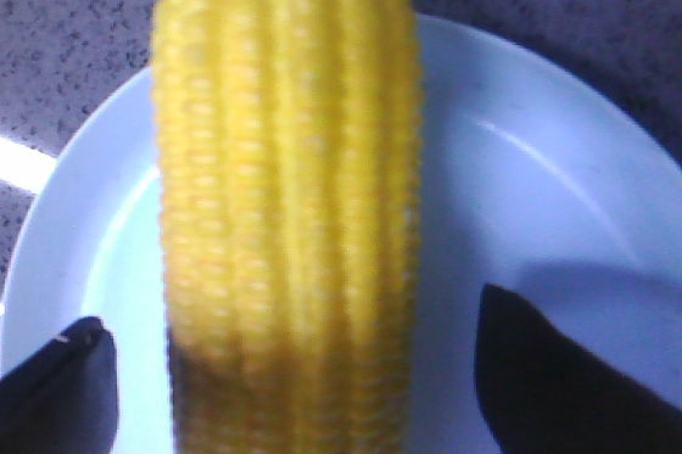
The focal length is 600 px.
how should u move the fingers to reach the corn at pixel (286, 133) (side, height, depth)
Give it in m. left 0.003 meters, up 0.045 meters and back 0.003 meters
The plate at pixel (512, 181) within 0.03 meters of the fingers' ends? nope
